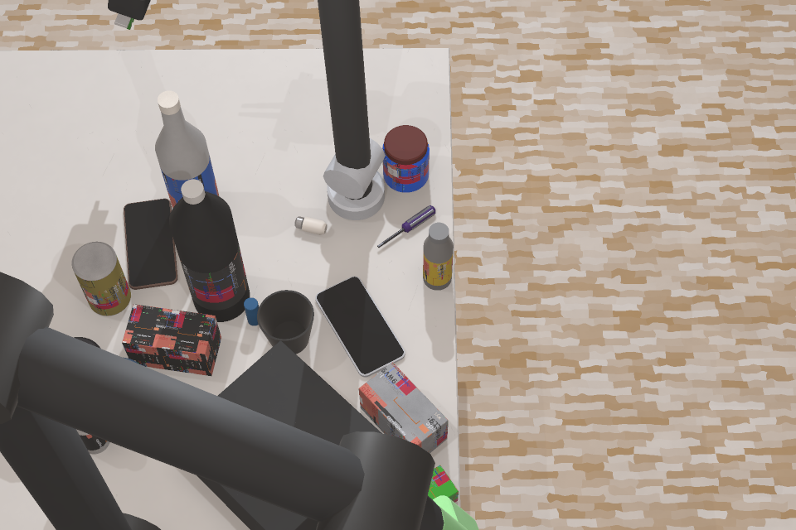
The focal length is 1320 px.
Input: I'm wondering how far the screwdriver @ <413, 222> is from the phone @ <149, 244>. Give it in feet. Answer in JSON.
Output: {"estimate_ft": 1.4}
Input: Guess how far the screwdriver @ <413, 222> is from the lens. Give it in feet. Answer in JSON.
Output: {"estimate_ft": 6.8}
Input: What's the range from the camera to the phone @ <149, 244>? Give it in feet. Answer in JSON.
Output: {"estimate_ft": 6.8}
